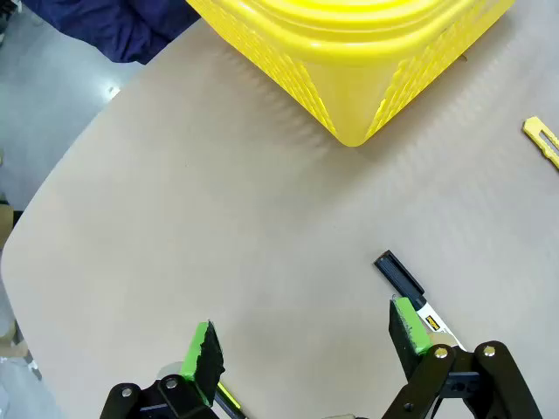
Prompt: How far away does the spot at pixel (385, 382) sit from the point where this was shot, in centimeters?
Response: Approximately 21.8 cm.

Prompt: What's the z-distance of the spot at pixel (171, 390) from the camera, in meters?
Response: It's 0.084 m away.

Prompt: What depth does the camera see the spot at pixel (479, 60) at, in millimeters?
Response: Maybe 236 mm.

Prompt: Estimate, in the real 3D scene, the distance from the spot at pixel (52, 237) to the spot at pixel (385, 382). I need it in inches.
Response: Best guess: 14.8 in.

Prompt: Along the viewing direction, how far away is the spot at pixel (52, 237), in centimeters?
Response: It's roughly 30.3 cm from the lens.

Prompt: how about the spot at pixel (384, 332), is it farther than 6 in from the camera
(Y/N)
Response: Y

